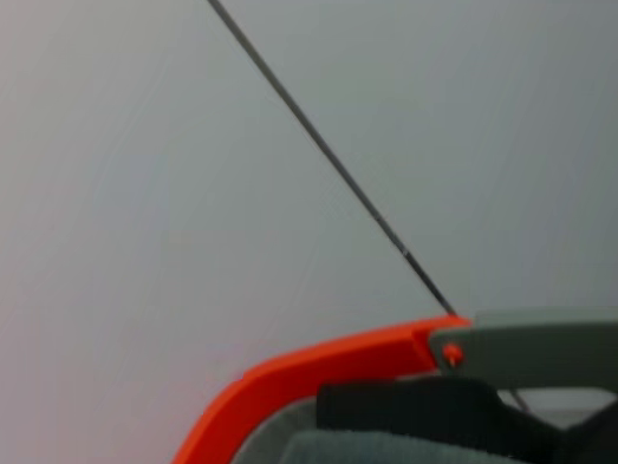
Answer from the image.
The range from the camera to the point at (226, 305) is 38 centimetres.
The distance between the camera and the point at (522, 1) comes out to 38 centimetres.
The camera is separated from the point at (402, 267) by 40 centimetres.
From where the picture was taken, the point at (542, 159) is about 40 centimetres away.
